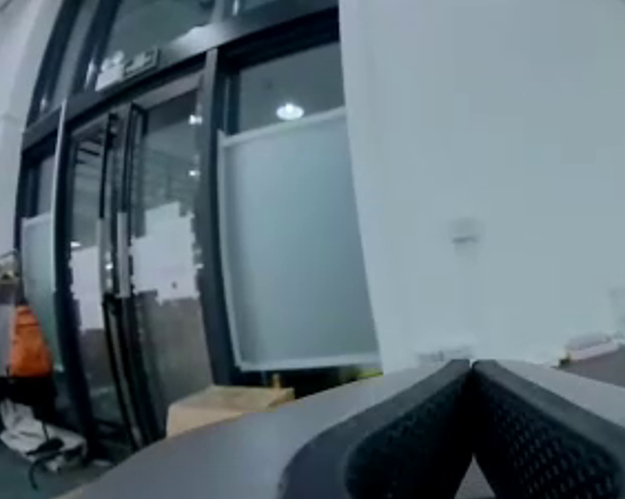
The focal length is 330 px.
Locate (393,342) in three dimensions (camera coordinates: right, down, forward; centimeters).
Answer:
(26.3, 33.0, 115.6)

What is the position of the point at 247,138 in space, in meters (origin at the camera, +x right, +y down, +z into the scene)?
(-0.384, -0.597, 1.911)

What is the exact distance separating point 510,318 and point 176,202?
6.178ft

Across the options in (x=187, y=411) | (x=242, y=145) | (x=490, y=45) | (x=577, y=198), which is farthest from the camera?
(x=242, y=145)

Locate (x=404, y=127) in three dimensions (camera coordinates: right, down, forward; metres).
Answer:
(0.320, -0.456, 1.175)

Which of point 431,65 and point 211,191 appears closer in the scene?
point 431,65

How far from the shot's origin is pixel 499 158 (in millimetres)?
1018

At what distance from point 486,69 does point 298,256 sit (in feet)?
3.983

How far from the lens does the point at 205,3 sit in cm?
227.7

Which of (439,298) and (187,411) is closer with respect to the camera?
(439,298)

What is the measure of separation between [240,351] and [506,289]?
1.403 m

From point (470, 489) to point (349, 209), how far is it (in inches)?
53.34

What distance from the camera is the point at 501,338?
3.351 ft

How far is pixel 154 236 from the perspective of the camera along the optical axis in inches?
84.95

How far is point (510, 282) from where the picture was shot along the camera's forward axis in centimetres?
100.7

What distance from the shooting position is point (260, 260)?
72.08 inches

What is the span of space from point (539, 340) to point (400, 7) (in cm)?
146.6

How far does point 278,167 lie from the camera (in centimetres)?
180.5

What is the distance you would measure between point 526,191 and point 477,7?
0.826 metres

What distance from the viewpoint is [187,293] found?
2.017m

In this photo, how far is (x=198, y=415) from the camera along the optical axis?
55.45 inches

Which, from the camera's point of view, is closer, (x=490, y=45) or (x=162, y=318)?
(x=490, y=45)

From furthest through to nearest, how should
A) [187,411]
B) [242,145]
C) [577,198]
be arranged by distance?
[242,145], [187,411], [577,198]
